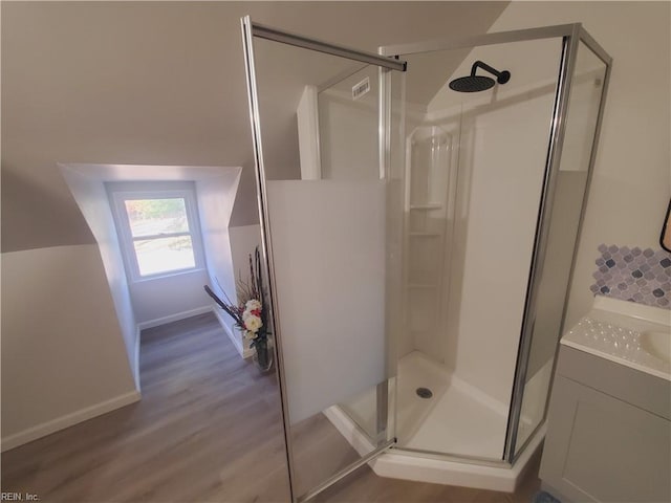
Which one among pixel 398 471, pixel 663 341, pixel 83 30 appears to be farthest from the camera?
pixel 398 471

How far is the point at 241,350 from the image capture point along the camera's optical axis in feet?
8.25

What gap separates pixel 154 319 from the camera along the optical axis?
124 inches

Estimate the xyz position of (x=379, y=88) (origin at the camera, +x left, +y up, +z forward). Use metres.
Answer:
(-0.18, 0.69, 1.13)

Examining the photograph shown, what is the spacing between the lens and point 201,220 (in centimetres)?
321

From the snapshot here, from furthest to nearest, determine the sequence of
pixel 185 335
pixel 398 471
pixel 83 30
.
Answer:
pixel 185 335 > pixel 398 471 > pixel 83 30

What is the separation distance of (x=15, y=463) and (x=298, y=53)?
2.83 metres

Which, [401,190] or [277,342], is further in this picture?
[401,190]

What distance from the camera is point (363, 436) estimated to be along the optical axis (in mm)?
1550

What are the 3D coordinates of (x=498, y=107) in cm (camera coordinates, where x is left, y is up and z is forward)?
(-95, 84, 157)

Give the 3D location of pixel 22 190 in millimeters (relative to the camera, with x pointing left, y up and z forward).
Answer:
(1560, 306, 1336)

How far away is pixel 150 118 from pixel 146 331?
2.61 metres

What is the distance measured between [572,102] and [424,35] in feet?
2.63

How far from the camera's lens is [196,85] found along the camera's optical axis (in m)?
1.25

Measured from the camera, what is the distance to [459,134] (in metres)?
1.76

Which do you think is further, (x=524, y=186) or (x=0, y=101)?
(x=524, y=186)

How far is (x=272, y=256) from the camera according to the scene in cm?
88

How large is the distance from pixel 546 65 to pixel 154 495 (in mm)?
3001

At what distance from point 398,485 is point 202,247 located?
3.10m

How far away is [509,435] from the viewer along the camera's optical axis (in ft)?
4.42

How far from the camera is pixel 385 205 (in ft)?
3.82

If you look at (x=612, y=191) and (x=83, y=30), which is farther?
(x=612, y=191)

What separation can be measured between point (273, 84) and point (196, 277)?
8.95ft
